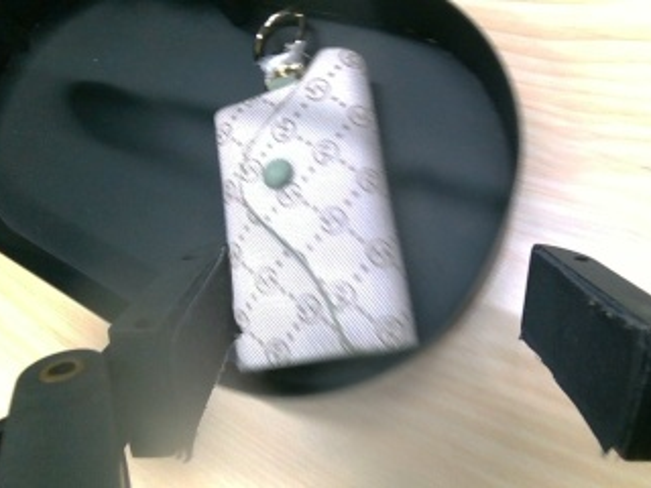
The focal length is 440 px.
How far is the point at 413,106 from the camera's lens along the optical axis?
164 millimetres

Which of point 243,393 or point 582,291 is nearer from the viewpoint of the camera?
point 582,291

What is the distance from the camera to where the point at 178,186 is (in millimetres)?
198

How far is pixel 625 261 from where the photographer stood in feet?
0.44

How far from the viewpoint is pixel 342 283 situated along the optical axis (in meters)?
0.14

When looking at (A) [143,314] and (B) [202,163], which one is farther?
(B) [202,163]

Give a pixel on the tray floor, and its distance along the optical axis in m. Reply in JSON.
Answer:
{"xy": [62, 131], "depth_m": 0.232}

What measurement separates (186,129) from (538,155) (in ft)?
0.48

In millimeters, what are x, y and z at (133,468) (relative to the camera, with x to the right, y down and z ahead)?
(-77, 91, 179)

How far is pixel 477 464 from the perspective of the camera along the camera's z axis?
13.8 centimetres

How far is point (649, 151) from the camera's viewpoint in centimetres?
13.9

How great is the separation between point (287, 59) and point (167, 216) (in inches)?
3.34

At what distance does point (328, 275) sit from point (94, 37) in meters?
0.20

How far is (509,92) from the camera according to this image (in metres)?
0.13

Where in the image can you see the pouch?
[316,204]

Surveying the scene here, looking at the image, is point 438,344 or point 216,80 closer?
point 438,344

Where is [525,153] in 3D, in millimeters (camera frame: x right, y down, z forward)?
(70, -32, 152)

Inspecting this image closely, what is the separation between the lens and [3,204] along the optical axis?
23.7 centimetres

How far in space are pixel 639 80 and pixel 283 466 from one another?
181mm
